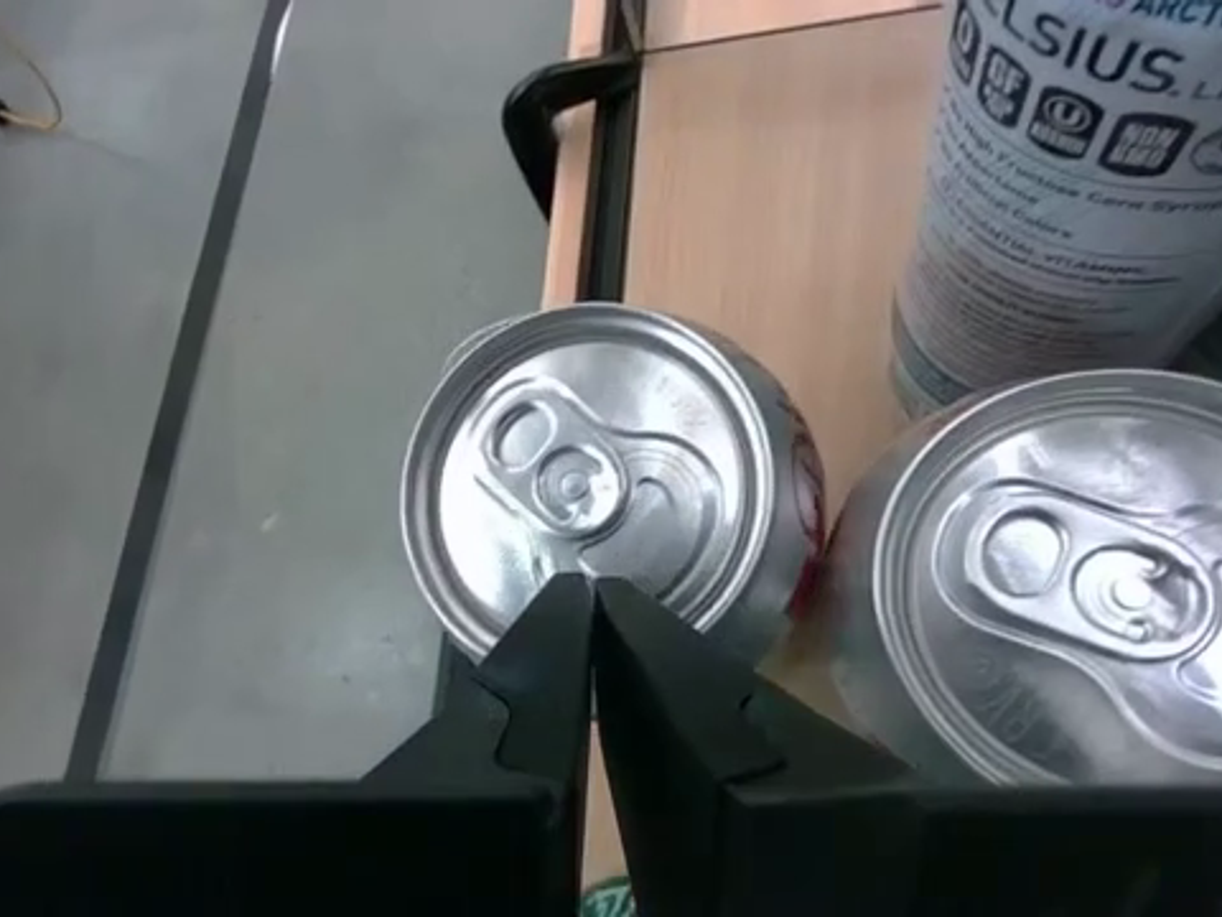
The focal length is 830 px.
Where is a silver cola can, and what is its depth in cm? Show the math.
Pixel: (614, 459)
Opposite edges: (403, 480), (821, 484)
Apparent span = √((821 - 403)² + (484 - 480)²) = 418 px
Real span ≈ 6.3 cm
Depth = focal length · real span / apparent span = 830 · 6.3 / 418 = 12.5 cm
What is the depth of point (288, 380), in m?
1.546
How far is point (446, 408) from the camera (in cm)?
12.9
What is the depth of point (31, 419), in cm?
173.9
